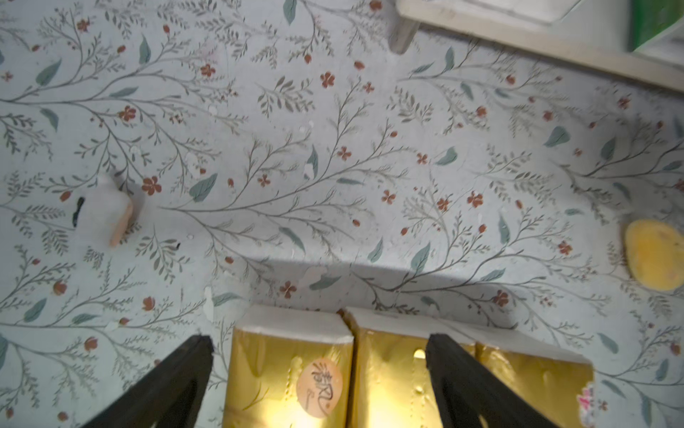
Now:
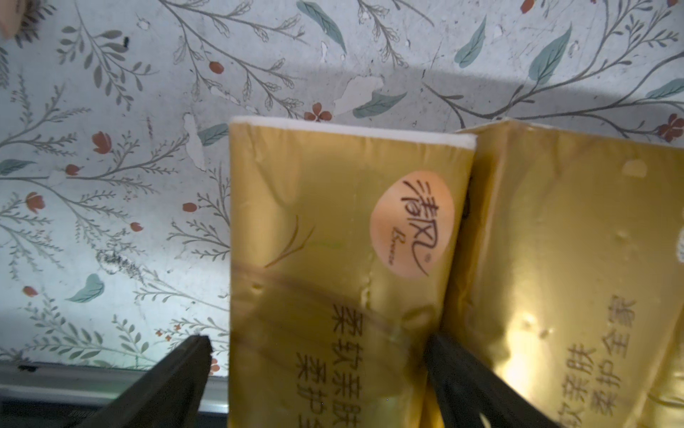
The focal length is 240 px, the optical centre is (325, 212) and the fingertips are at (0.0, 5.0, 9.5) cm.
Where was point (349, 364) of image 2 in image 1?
out of view
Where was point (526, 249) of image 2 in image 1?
[373, 398]
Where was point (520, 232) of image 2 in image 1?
[369, 387]
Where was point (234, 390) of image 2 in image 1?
out of view
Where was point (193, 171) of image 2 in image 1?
[205, 323]
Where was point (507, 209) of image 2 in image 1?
[363, 374]
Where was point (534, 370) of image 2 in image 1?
out of view
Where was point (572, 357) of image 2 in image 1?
out of view
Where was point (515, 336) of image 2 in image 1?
out of view
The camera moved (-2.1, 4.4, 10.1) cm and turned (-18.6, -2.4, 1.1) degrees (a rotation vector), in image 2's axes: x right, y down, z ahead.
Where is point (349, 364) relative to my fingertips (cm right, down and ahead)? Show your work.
Same point in image 1: out of view, so can't triangulate
Depth: about 8.2 cm
Right of the camera: about 0.8 cm
Down from the camera: about 4.9 cm
Offset = (right, down, depth) - fingertips = (0.8, 4.9, 8.2) - (0.0, 5.0, 9.5) = (0.8, -0.1, -1.3) cm
If I closed now, would that point be between the fingertips? yes
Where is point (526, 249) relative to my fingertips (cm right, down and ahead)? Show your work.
Same point in image 1: (373, 398)
Lens distortion: small
With the camera's turn undone = (373, 398) rotated by (18.6, 2.4, -1.1) degrees = (377, 296)
Parallax in x = 377 - 526 = -149 px
Pixels from centre = 377 - 325 = 52 px
Depth = (focal length * move right - pixels from centre * move ahead) / parallax = (240 * (-2.1) - 52 * 10.1) / (-149) = (-504 - 525.2) / (-149) = -1029.2 / (-149) = 6.9 cm
Right of the camera = (x - centre x) * depth / focal length = (526 - 325) * 6.9 / 240 = 5.8 cm
Down from the camera = (y - centre y) * depth / focal length = (249 - 212) * 6.9 / 240 = 1.1 cm
Offset = (right, down, depth) - fingertips = (5.8, 1.1, 6.9) - (0.0, 5.0, 9.5) = (5.8, -3.9, -2.6) cm
If I closed now, would that point be between the fingertips? no
